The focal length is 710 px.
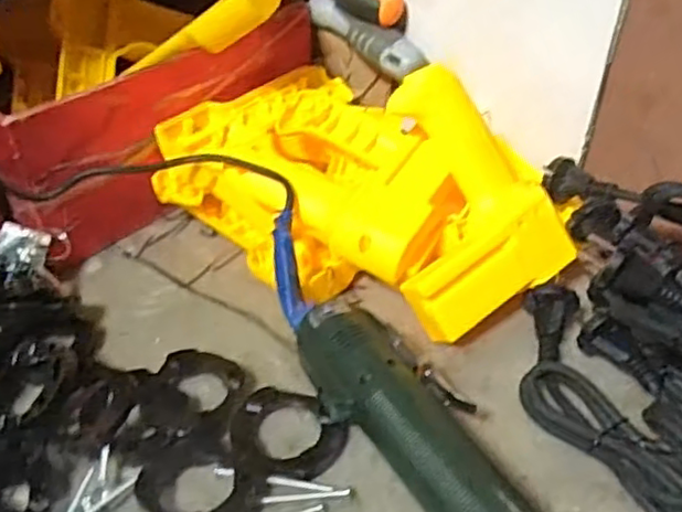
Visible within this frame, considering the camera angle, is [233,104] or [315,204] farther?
[233,104]

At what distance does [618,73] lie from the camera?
468 mm

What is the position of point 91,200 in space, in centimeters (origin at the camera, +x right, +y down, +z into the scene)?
(-17.7, -4.0, 50.2)

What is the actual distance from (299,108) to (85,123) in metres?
0.15

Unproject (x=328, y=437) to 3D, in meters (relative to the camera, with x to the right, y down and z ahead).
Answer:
(-0.007, 0.097, 0.378)

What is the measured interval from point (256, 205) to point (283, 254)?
0.07 metres

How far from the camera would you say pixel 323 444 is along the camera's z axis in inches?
14.78

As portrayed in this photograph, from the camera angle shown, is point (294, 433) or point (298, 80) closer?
point (294, 433)

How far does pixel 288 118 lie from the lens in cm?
50.7

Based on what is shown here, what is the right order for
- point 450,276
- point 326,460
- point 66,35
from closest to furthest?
point 326,460, point 450,276, point 66,35

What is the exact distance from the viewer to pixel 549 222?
44.3 centimetres

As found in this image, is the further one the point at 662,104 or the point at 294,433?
the point at 662,104

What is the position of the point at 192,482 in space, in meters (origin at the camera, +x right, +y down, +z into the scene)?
(-0.077, 0.117, 0.367)

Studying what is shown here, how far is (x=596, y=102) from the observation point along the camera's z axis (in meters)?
0.49

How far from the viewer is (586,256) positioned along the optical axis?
43.8 centimetres

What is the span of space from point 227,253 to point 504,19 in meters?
0.26

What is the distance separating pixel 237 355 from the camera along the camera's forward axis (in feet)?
1.42

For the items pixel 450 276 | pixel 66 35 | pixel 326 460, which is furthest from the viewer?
pixel 66 35

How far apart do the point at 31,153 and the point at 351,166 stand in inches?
8.50

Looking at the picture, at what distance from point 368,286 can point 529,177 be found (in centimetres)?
14.4

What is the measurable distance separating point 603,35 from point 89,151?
346 mm

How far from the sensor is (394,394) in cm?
36.0

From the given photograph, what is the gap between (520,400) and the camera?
398 mm
